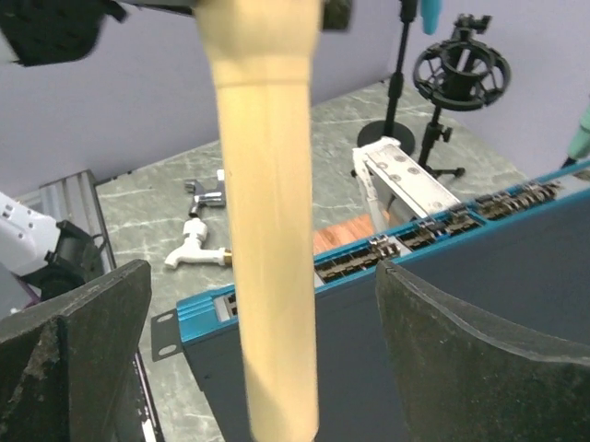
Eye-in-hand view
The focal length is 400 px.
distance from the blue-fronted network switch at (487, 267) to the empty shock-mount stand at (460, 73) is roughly 8.3 in
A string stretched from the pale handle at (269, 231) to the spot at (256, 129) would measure 1.5 in.
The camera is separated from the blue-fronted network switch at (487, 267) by 11.9 in.
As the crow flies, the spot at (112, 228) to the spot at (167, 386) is 11.9 in.
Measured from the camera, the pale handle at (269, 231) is 5.8 in away.
